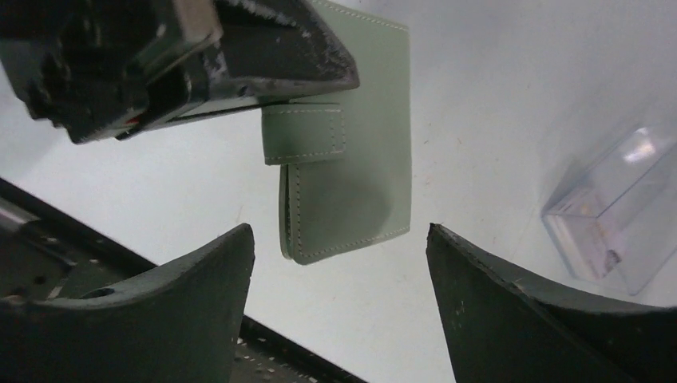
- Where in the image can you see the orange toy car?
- I don't see the orange toy car anywhere in the frame.
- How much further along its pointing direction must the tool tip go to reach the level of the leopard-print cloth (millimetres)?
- I don't see any leopard-print cloth in this image.
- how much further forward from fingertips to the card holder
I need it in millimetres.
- 19 millimetres
